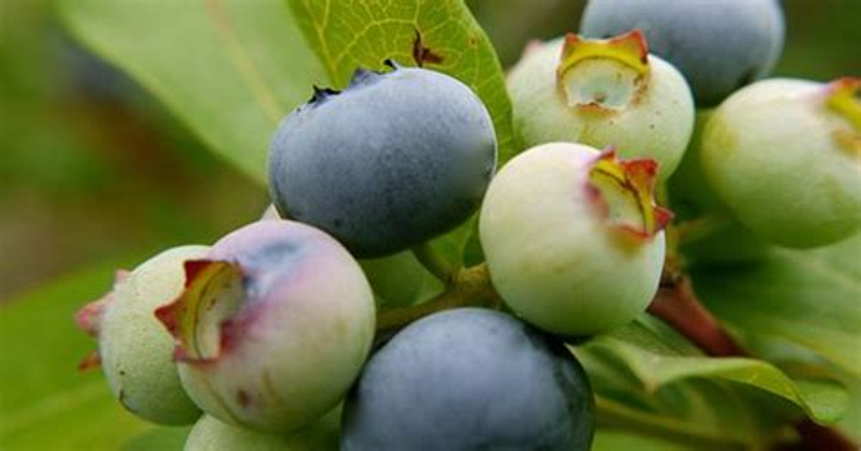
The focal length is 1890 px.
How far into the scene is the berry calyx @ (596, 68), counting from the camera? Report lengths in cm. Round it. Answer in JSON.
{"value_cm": 13}
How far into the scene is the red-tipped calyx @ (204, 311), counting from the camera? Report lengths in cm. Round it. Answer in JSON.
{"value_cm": 12}
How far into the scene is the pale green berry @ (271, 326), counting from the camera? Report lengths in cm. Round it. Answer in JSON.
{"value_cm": 11}
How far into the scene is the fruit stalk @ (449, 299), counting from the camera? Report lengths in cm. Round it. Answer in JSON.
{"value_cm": 13}
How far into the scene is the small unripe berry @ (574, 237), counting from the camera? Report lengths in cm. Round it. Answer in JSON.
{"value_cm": 12}
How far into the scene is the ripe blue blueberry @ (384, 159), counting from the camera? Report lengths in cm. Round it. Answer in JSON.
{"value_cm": 12}
